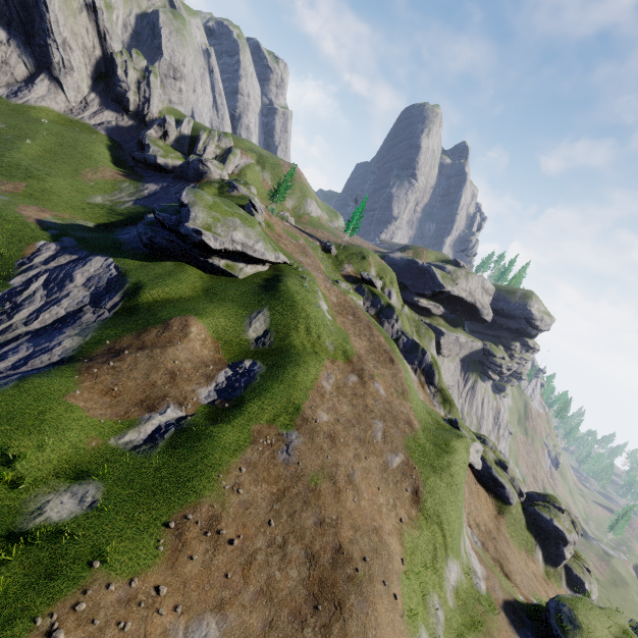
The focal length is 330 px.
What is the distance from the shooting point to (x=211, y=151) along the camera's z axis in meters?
61.6

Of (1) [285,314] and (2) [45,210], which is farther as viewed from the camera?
(2) [45,210]

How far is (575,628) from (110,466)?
99.3 feet

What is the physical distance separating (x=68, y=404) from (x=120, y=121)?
6566cm

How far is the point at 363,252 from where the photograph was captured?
63.3m

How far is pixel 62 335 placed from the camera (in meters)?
24.9

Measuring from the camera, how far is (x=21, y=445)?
49.8 feet

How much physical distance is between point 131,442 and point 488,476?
36.8m

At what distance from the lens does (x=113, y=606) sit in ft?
37.0

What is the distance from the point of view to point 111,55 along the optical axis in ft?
201

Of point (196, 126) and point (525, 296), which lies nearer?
point (196, 126)

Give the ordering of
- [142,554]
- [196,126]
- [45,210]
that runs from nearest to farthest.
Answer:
[142,554], [45,210], [196,126]

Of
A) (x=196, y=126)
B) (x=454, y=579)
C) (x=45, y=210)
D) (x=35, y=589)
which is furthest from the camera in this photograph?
(x=196, y=126)

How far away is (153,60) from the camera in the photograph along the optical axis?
79183 mm

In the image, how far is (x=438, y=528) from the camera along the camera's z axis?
21.5 meters

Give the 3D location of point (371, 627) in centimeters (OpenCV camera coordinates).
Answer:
(225, 1313, 1386)

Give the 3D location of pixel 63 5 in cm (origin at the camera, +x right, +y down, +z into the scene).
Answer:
(-4346, -5341, 5592)

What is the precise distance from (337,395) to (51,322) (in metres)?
24.4

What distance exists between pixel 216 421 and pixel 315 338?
1325 cm

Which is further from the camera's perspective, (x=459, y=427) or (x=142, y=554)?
(x=459, y=427)

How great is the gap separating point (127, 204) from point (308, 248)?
27.4 m

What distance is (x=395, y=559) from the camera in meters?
16.9

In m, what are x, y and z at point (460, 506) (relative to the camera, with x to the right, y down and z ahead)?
(10.72, 14.18, 24.64)
